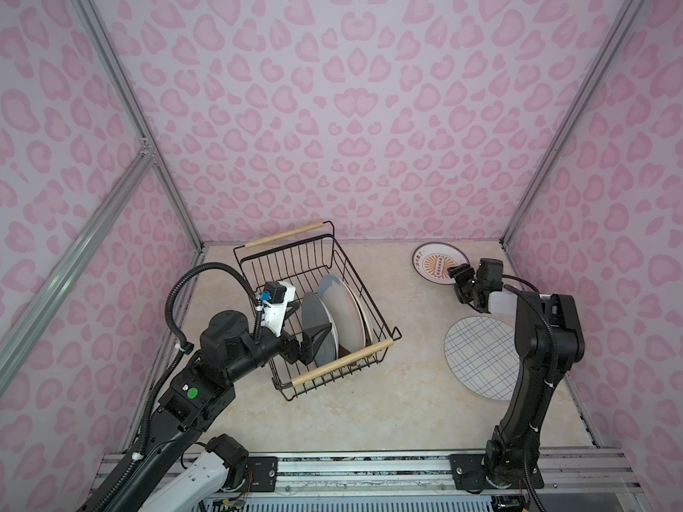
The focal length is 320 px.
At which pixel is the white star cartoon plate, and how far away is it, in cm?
(362, 314), 78.5 cm
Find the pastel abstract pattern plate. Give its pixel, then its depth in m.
(347, 305), 0.807 m
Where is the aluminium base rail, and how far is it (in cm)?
(381, 474), 75.8 cm
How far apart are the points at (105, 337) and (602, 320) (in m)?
1.256
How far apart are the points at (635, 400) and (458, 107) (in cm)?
84.6
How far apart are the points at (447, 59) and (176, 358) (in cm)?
91.1
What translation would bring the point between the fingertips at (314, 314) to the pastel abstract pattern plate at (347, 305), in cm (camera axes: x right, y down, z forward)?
7.3, -0.1, 15.4
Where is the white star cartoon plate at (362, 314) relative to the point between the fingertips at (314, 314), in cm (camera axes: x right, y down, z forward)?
11.0, 1.9, 13.2
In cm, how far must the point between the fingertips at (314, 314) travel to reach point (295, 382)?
16.3
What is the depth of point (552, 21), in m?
0.749
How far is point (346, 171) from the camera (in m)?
1.048
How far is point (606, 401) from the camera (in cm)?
82.6
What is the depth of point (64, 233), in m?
0.680
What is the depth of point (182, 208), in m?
1.117
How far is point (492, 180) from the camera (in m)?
1.069
